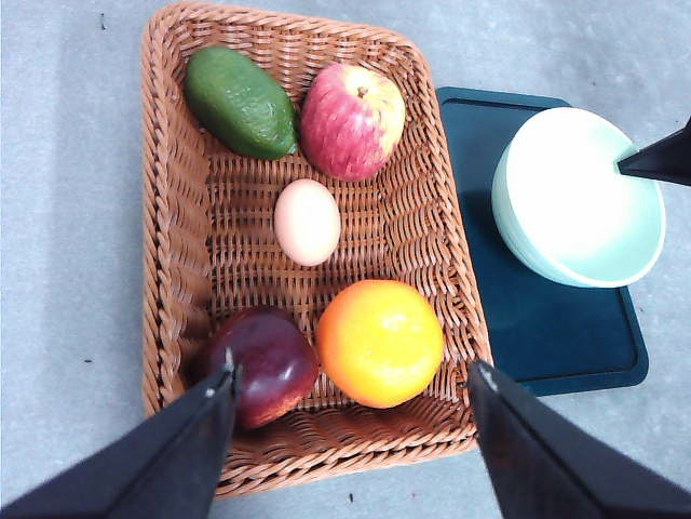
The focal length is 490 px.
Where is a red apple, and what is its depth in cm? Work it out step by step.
Position in the image: (353, 110)
Edge pixels: (334, 175), (368, 70)
Size in the image = √((368 - 334)² + (175 - 70)²) = 110 px
Physical size ≈ 7.4 cm
Depth = focal length · physical size / size in the image = 490 · 7.4 / 110 = 33.0 cm
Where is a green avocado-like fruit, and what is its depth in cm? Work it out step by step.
Position in the image: (233, 97)
Edge pixels: (212, 134), (270, 75)
Size in the image = √((270 - 212)² + (134 - 75)²) = 83 px
Physical size ≈ 5.5 cm
Depth = focal length · physical size / size in the image = 490 · 5.5 / 83 = 32.5 cm
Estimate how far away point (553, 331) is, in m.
0.399
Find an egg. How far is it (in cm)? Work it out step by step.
Position in the image: (306, 215)
Edge pixels: (307, 180), (307, 265)
Size in the image = 265 - 180 = 85 px
Physical size ≈ 5.7 cm
Depth = focal length · physical size / size in the image = 490 · 5.7 / 85 = 32.9 cm
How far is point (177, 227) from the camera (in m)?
0.285
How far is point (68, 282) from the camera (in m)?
0.306
